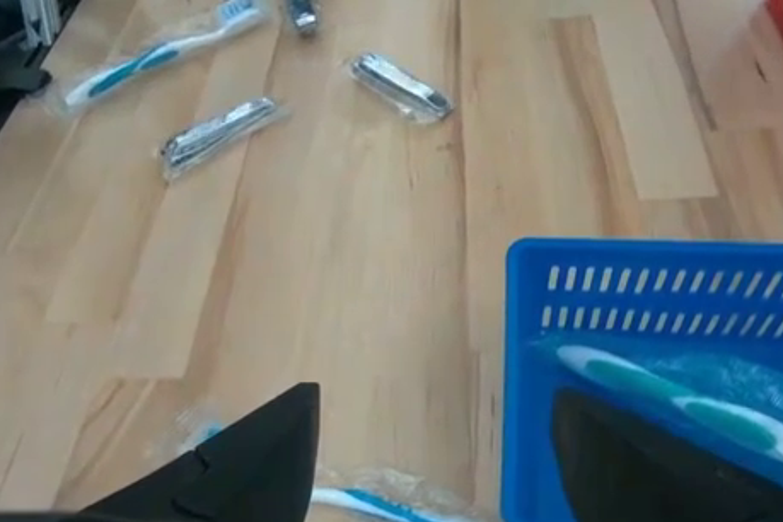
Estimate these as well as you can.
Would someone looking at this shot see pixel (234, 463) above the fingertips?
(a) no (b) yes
a
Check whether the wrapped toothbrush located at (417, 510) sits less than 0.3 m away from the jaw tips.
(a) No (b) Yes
b
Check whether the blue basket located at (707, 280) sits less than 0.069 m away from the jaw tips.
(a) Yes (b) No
b
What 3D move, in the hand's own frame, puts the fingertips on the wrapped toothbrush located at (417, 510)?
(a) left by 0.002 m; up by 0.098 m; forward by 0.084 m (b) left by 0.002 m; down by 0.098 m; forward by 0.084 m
b
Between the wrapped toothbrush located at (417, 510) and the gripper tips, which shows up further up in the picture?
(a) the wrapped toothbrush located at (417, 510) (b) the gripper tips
b
